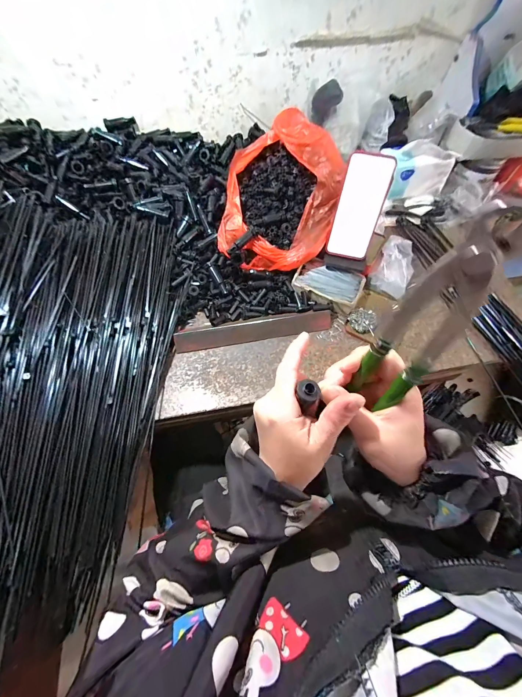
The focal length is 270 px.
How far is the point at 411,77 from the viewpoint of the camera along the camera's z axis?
652 millimetres

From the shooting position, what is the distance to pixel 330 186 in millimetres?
492

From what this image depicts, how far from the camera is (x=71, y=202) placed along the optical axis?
57.5cm

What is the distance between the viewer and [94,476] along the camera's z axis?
367 mm

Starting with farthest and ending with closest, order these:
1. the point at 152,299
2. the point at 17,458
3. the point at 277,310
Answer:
1. the point at 277,310
2. the point at 152,299
3. the point at 17,458

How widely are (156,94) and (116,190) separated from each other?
223 mm

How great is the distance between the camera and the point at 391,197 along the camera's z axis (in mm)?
648

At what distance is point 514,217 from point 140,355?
0.872m

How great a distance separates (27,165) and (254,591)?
2.674 ft

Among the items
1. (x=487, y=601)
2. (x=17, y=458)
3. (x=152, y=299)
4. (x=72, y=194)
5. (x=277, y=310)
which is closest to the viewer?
(x=487, y=601)

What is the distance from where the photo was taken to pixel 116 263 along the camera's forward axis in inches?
19.04

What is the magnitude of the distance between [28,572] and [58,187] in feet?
2.207

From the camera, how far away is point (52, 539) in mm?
328

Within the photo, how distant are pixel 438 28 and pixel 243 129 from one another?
46.4 cm

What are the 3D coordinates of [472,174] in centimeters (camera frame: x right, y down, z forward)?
(52.3, -43.0, 66.8)

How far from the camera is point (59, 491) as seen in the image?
34.6cm

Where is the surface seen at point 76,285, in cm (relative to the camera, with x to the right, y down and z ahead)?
(-30.5, -10.5, 44.6)

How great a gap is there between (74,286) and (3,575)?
381 mm

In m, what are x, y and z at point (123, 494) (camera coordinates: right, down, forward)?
(-0.190, 0.202, 0.373)

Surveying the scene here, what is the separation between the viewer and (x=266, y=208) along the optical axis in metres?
0.534

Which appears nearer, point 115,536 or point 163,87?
point 115,536

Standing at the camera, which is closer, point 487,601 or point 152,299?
point 487,601
